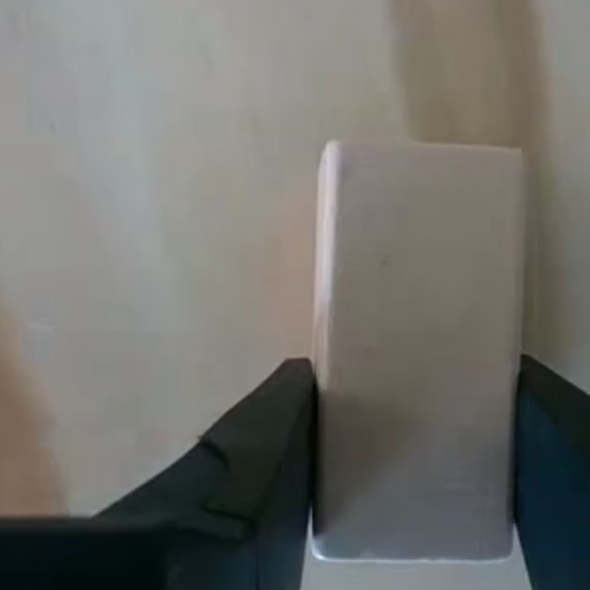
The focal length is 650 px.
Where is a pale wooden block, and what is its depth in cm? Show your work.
Location: (417, 301)
Opposite edges: (408, 559), (424, 143)
Size in the image = sqrt((424 - 408)^2 + (559 - 143)^2) = 416 px
True size ≈ 5.8 cm
Depth = focal length * true size / size in the image = 650 * 5.8 / 416 = 9.1 cm
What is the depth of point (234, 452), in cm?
7.2
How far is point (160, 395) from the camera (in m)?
0.116
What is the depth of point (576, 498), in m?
0.072
